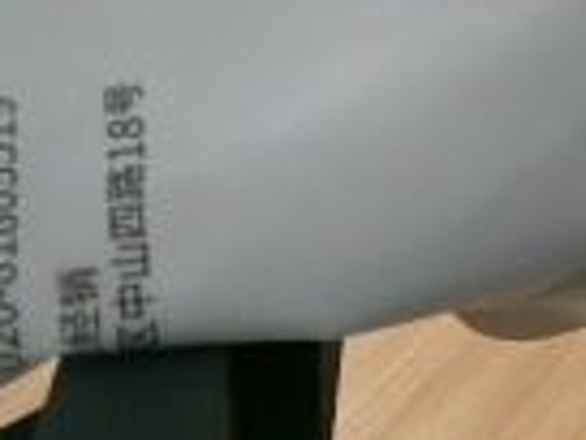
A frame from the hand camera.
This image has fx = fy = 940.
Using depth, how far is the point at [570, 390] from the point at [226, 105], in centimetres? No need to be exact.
about 24 cm

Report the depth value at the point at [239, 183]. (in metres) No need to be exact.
about 0.06 m

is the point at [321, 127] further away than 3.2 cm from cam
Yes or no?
yes

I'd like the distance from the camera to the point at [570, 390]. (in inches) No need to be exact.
about 11 in

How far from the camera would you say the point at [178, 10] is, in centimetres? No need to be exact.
about 6 cm

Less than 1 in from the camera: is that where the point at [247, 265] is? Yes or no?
no

